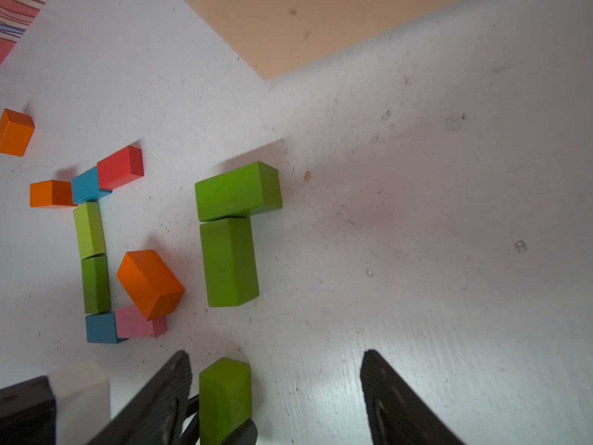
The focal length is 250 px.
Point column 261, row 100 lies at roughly 20.5 cm from the camera.
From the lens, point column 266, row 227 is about 20.1 cm away.
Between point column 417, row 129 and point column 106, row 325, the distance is 34.5 cm.
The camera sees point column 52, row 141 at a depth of 34.3 cm.
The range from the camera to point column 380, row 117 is 17.0 cm.
